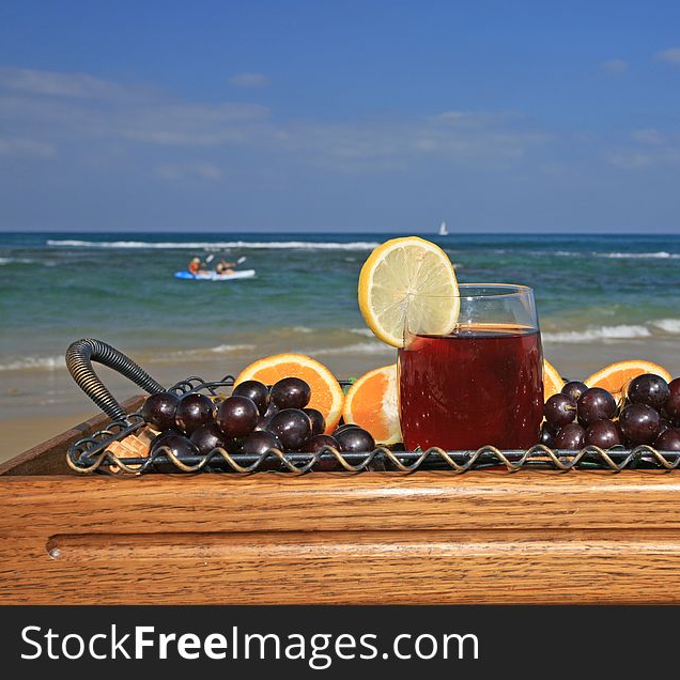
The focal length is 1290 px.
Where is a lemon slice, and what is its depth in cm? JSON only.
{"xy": [407, 290], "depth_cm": 75.3}
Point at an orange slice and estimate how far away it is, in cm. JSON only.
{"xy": [306, 372], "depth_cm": 81.7}
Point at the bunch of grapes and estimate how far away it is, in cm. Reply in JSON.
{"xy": [248, 422], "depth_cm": 67.7}
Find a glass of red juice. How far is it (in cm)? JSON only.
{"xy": [475, 375], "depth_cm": 69.2}
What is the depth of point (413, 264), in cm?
74.8
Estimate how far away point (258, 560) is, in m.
0.613
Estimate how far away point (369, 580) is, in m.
0.616
